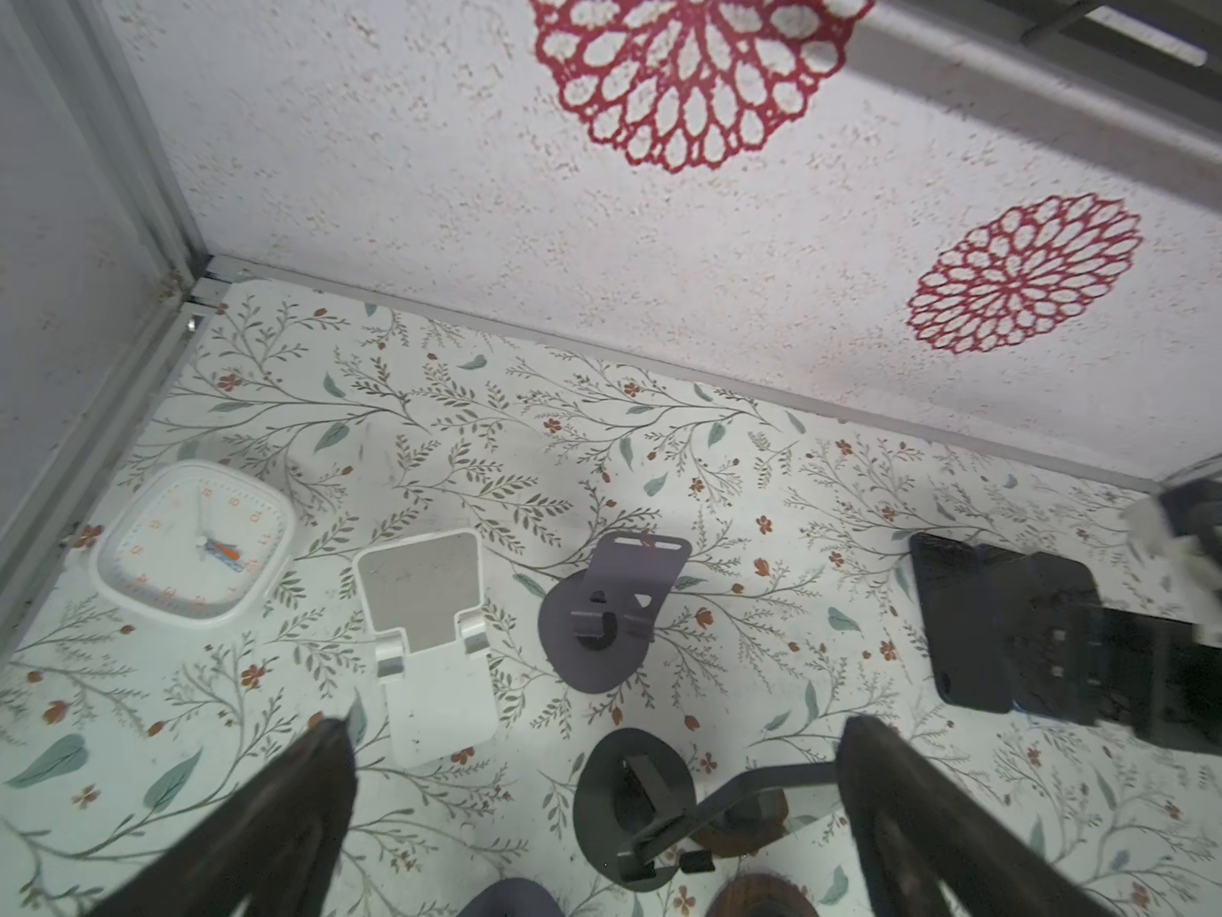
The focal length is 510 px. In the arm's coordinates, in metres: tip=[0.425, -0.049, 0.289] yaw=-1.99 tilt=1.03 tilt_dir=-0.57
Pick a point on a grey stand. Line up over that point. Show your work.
Grey stand: at (599, 609)
Where the gripper would land: (510, 775)
Error right in the picture ~ 0.044 m
Error up in the picture ~ 0.085 m
Picture right, in the arm's axes = (cos(yaw), sin(yaw)) = (cos(-1.99), sin(-1.99)) = (-0.407, -0.913)
Picture up, in the arm's axes = (-sin(yaw), cos(yaw)) = (0.913, -0.407)
Move = error right * picture right + error up * picture up = 0.044 * (-0.407, -0.913) + 0.085 * (0.913, -0.407) = (0.060, -0.075) m
Goal = tip + move = (0.425, -0.049) + (0.060, -0.075) = (0.485, -0.124) m
Distance to move = sqrt(0.060**2 + (-0.075)**2) = 0.096 m
Lined up before the move (within 0.02 m)? 0.096 >= 0.02, so no
